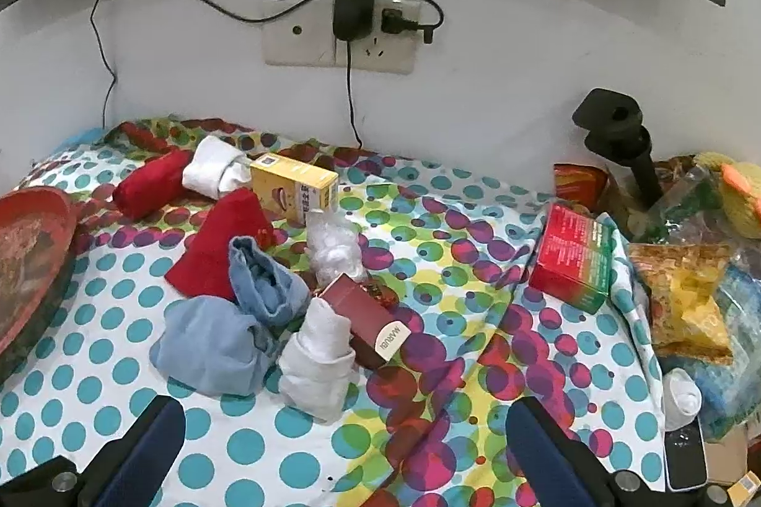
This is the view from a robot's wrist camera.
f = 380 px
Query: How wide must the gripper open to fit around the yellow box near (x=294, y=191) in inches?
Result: Somewhere near 2.3 in.
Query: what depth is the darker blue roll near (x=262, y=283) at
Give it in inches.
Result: I'd estimate 9.6 in.
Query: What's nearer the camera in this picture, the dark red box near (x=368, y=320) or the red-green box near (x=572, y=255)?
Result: That would be the dark red box.
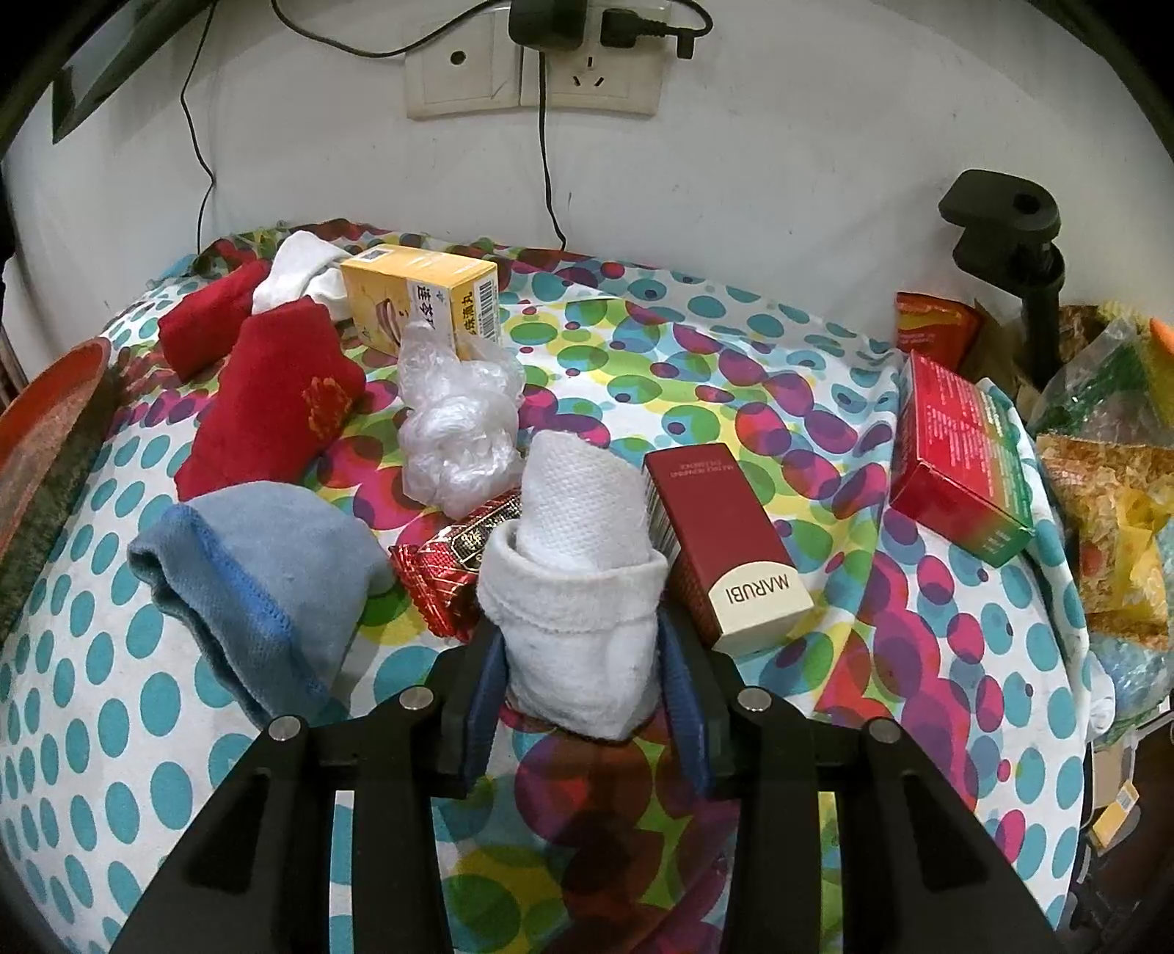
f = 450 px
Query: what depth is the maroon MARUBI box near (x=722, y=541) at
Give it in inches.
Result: I'd estimate 4.5 in.
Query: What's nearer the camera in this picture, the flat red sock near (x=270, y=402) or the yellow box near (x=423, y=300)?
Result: That would be the flat red sock.
